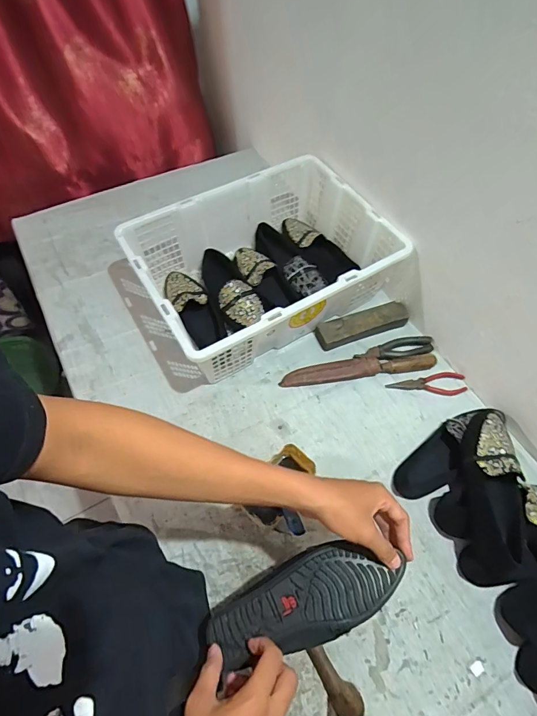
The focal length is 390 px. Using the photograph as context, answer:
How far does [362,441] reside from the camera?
71.1 centimetres

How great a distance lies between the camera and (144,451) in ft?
1.194

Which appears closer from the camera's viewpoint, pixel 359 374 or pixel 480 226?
pixel 480 226

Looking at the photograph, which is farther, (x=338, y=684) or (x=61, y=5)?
(x=61, y=5)

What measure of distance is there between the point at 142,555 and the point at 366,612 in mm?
260

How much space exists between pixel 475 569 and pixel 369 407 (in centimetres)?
29.6

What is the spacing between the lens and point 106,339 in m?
0.798

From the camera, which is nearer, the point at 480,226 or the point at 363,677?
the point at 363,677

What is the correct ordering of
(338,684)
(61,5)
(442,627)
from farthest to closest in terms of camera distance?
(61,5) > (442,627) > (338,684)

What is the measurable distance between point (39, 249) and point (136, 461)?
2.444 feet

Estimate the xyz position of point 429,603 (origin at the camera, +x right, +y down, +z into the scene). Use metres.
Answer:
(0.244, 0.371, 0.592)

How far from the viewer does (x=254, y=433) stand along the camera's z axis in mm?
717

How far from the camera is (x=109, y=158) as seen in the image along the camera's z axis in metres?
1.080

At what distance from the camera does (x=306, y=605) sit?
0.428 m

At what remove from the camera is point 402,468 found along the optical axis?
26.75 inches

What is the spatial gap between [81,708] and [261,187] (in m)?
0.850

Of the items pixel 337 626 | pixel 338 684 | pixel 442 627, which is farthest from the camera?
pixel 442 627

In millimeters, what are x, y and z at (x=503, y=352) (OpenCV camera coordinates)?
(399, -10, 662)

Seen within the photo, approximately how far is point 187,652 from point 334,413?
44.2cm

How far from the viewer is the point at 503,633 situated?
1.876 ft

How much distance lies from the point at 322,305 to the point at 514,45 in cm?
69.7

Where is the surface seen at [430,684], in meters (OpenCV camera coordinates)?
(0.225, 0.451, 0.542)

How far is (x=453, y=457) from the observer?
659 mm
